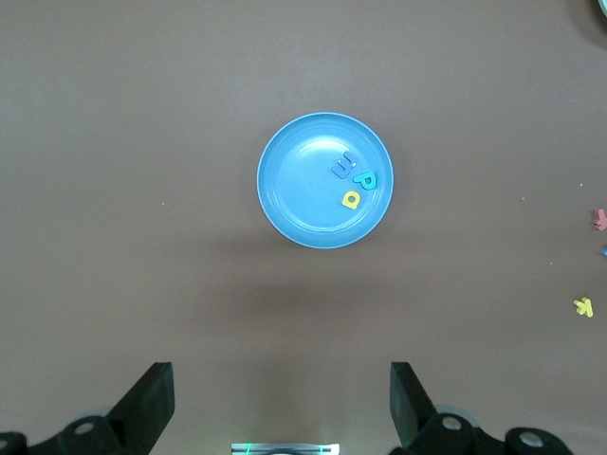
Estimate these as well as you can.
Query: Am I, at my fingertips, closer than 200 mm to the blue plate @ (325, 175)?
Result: No
